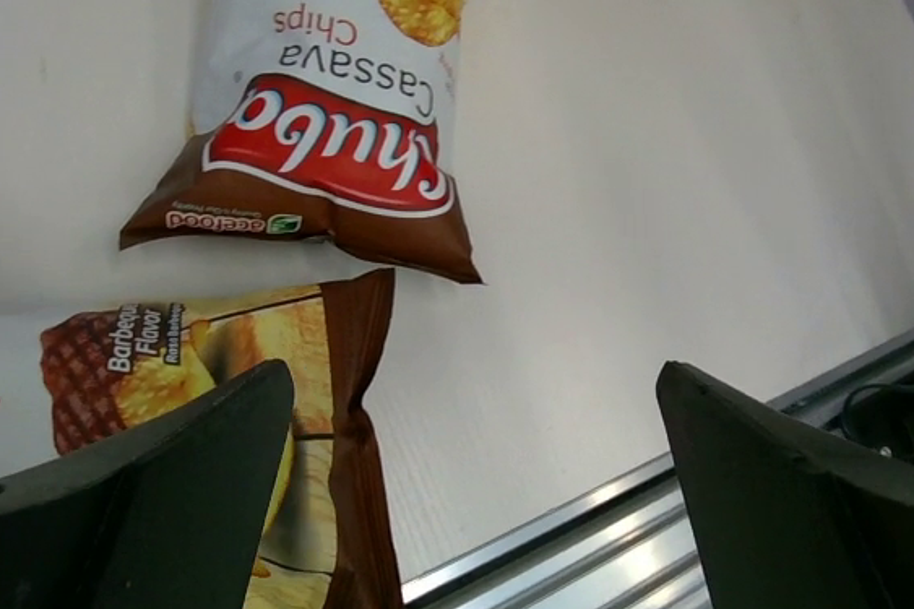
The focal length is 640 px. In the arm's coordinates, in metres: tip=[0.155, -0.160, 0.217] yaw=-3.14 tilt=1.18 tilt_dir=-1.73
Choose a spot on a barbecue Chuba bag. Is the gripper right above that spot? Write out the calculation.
Barbecue Chuba bag: at (315, 463)
Where the gripper would land: (359, 426)
Gap right in the picture ~ -0.020 m
Gap up in the picture ~ -0.017 m
Picture right, in the arm's axes = (cos(yaw), sin(yaw)) = (cos(-3.14), sin(-3.14)) = (-1.000, -0.002)
Picture up, in the arm's axes = (-sin(yaw), cos(yaw)) = (0.002, -1.000)
Move = gap right * picture right + gap up * picture up = -0.020 * (-1.000, -0.002) + (-0.017) * (0.002, -1.000) = (0.020, 0.017) m
Target = tip + move = (0.155, -0.160) + (0.020, 0.017) = (0.175, -0.143) m
Distance to move = sqrt(0.020**2 + 0.017**2) = 0.026 m
Lined up (within 0.02 m)? 0.026 >= 0.02, so no
